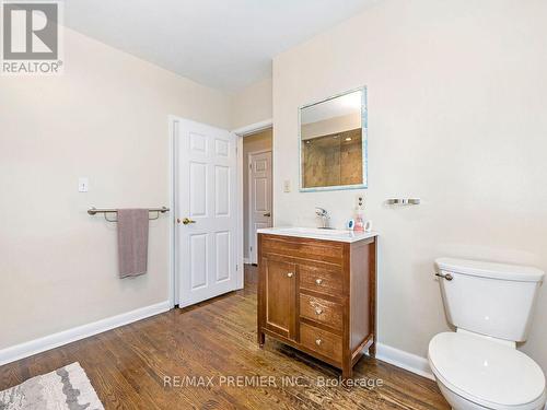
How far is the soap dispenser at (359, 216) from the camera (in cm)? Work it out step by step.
Opposite edges: (359, 195), (359, 231)
Actual size ≈ 26.2 cm
Size in pixels = 231 - 195 = 36 px
Focal length ≈ 250 px
Distance = focal length * actual size / size in pixels = 250 * 26.2 / 36 = 181.9 cm
